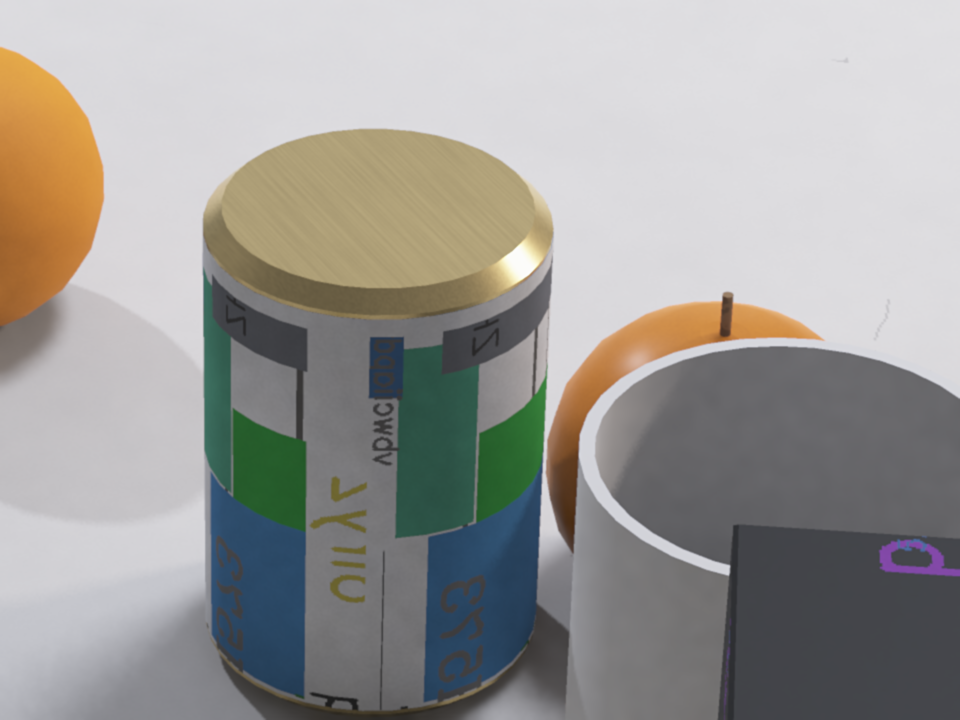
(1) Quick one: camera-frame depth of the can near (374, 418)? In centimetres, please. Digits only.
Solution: 82.2
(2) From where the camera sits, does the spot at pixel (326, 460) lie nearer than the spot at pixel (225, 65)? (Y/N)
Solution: Y
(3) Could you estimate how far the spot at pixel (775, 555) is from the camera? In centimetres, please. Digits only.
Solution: 57.3
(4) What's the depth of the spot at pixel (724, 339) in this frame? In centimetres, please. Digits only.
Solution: 87.2
